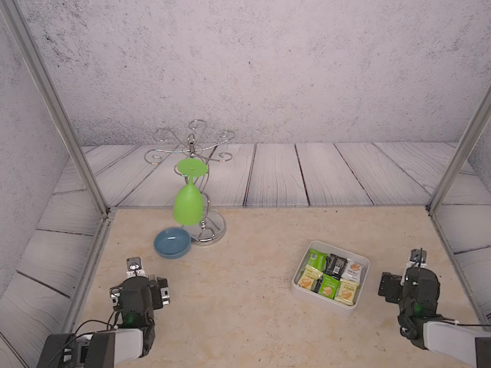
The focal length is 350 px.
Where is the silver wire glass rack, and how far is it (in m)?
(208, 231), 1.186 m
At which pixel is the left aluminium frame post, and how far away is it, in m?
(66, 125), 0.999 m
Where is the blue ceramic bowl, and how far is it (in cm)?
(171, 242), 111.6 cm
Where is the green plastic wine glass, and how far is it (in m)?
(188, 207), 0.932 m
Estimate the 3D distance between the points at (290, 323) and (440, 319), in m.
0.388
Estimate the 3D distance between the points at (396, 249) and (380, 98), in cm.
46.8
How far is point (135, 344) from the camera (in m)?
0.656
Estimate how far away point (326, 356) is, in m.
0.895
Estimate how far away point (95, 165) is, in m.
1.140
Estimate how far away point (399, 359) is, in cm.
89.0
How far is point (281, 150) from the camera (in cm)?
110.1
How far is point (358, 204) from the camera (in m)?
1.267
